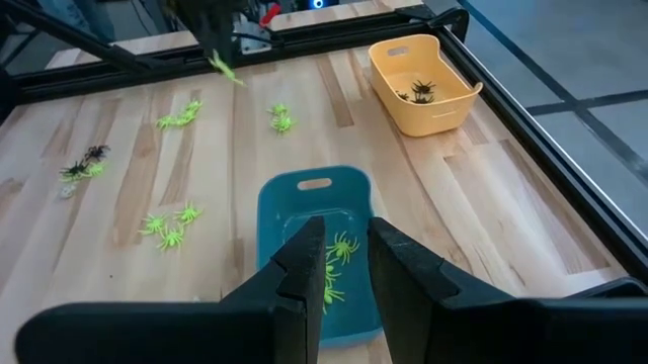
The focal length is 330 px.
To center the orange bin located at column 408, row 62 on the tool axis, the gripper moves 11.7 centimeters to the right and 4.8 centimeters up.
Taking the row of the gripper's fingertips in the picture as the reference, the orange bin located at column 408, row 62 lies above it.
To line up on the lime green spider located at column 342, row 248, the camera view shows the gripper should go down.
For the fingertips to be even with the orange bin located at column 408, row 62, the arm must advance 42.0 centimeters.
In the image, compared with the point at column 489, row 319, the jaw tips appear higher.
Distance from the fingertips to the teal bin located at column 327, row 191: 22.3 centimeters.
